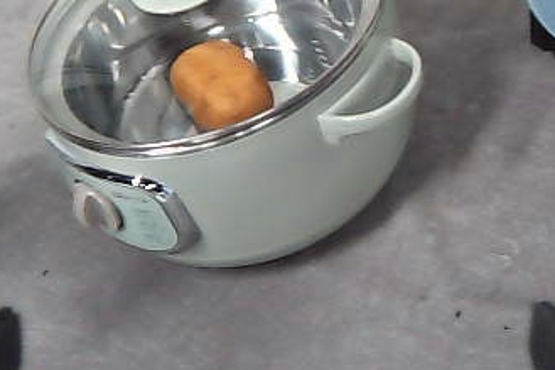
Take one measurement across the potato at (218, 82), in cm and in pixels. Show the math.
Real size ≈ 5.6 cm
Opposite edges: (181, 102), (253, 65)
Apparent size = √((253 − 181)² + (102 − 65)²) = 81 px
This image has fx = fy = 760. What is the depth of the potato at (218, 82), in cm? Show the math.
Depth = focal length × real size ÷ apparent size = 760 × 5.6 ÷ 81 = 52.5 cm
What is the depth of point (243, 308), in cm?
49.7
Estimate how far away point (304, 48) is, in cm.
56.1
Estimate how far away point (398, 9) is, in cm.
65.0
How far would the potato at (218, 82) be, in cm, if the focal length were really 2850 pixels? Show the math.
Depth = focal length × real size ÷ apparent size = 2850 × 5.6 ÷ 81 = 197.0 cm
